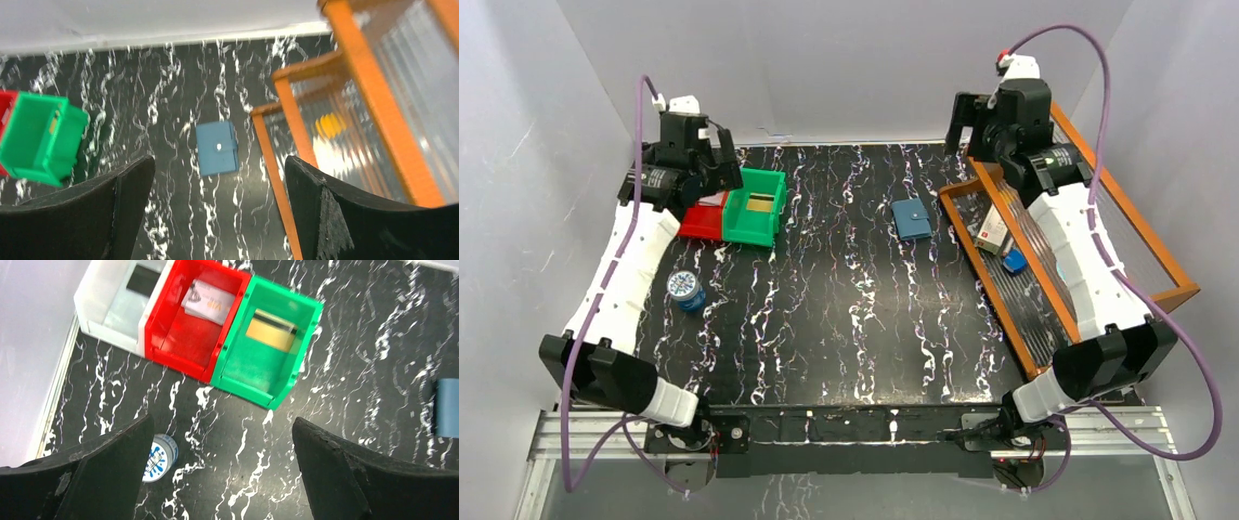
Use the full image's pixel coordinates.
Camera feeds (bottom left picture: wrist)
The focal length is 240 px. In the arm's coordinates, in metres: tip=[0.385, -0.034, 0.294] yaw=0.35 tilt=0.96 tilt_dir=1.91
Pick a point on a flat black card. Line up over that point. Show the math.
Flat black card: pixel (141, 281)
Spot straight below the gripper: (221, 415)
Gap right in the image ≈ -0.150 m
Gap up in the image ≈ 0.253 m
Image right, in the arm's axes = (cos(yaw), sin(yaw)) = (cos(0.35), sin(0.35)) = (0.939, 0.343)
Image up, in the arm's axes = (-sin(yaw), cos(yaw)) = (-0.343, 0.939)
Move = gap right · image right + gap up · image up = -0.150 · (0.939, 0.343) + 0.253 · (-0.343, 0.939) = (-0.228, 0.186) m
Target = tip + move = (0.385, -0.034) + (-0.228, 0.186) = (0.157, 0.152) m
Length of the move = √((-0.228)² + 0.186²) = 0.294 m
Lined up before moving (within 0.02 m)? 0.294 ≥ 0.02, so no
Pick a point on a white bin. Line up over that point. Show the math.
White bin: pixel (116, 314)
Spot straight below the gripper: (221, 415)
Gap right in the image ≈ -0.196 m
Gap up in the image ≈ 0.187 m
Image right, in the arm's axes = (cos(yaw), sin(yaw)) = (cos(0.35), sin(0.35)) = (0.939, 0.343)
Image up, in the arm's axes = (-sin(yaw), cos(yaw)) = (-0.343, 0.939)
Move = gap right · image right + gap up · image up = -0.196 · (0.939, 0.343) + 0.187 · (-0.343, 0.939) = (-0.248, 0.108) m
Target = tip + move = (0.385, -0.034) + (-0.248, 0.108) = (0.137, 0.074) m
Length of the move = √((-0.248)² + 0.108²) = 0.270 m
Lined up before moving (within 0.02 m)? 0.270 ≥ 0.02, so no
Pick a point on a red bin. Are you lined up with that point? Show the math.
Red bin: pixel (184, 341)
Spot straight below the gripper: (221, 415)
Gap right in the image ≈ -0.068 m
Gap up in the image ≈ 0.135 m
Image right, in the arm's axes = (cos(yaw), sin(yaw)) = (cos(0.35), sin(0.35)) = (0.939, 0.343)
Image up, in the arm's axes = (-sin(yaw), cos(yaw)) = (-0.343, 0.939)
Move = gap right · image right + gap up · image up = -0.068 · (0.939, 0.343) + 0.135 · (-0.343, 0.939) = (-0.110, 0.103) m
Target = tip + move = (0.385, -0.034) + (-0.110, 0.103) = (0.275, 0.069) m
Length of the move = √((-0.110)² + 0.103²) = 0.151 m
Lined up (within 0.02 m)? 0.151 ≥ 0.02, so no
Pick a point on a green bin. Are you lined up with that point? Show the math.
Green bin: pixel (254, 376)
Spot straight below the gripper: (221, 415)
Gap right in the image ≈ 0.060 m
Gap up in the image ≈ 0.069 m
Image right, in the arm's axes = (cos(yaw), sin(yaw)) = (cos(0.35), sin(0.35)) = (0.939, 0.343)
Image up, in the arm's axes = (-sin(yaw), cos(yaw)) = (-0.343, 0.939)
Move = gap right · image right + gap up · image up = 0.060 · (0.939, 0.343) + 0.069 · (-0.343, 0.939) = (0.033, 0.085) m
Target = tip + move = (0.385, -0.034) + (0.033, 0.085) = (0.418, 0.051) m
Length of the move = √(0.033² + 0.085²) = 0.091 m
Lined up (within 0.02 m)? 0.091 ≥ 0.02, so no
